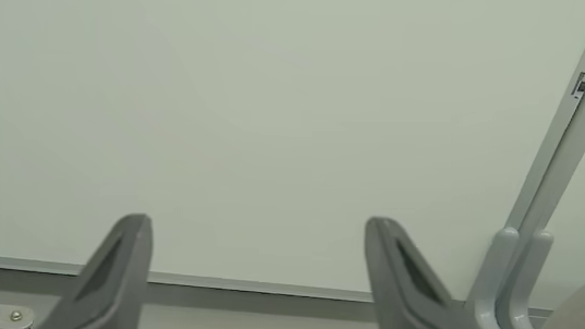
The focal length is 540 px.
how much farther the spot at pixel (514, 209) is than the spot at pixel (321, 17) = 186 millimetres
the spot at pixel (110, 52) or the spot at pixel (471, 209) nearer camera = the spot at pixel (110, 52)
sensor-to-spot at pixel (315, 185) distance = 816 millimetres
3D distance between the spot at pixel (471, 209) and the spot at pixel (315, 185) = 265 millimetres
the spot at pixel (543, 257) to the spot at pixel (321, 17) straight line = 569 millimetres
